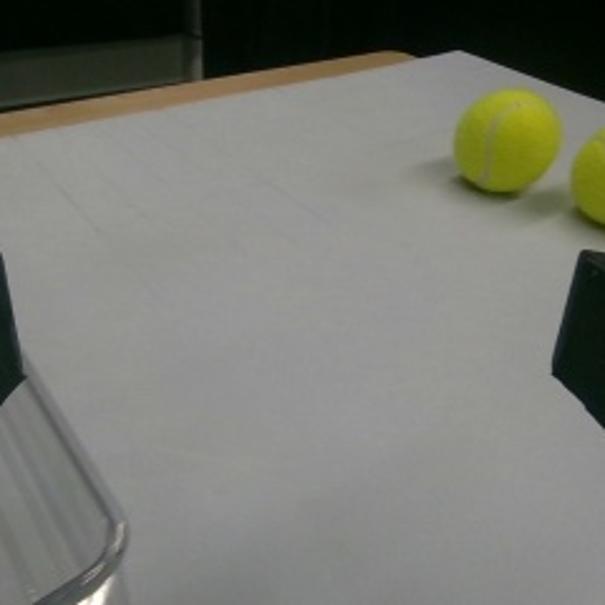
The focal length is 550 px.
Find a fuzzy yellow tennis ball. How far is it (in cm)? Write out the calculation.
Pixel: (507, 132)
Edges: (455, 141), (558, 141)
Size in pixels = 558 - 455 = 103 px
Actual size: about 6.2 cm
Depth = focal length * actual size / size in pixels = 550 * 6.2 / 103 = 33.1 cm
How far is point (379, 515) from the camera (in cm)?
18.2
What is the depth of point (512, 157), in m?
0.340
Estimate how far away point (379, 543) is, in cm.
17.4
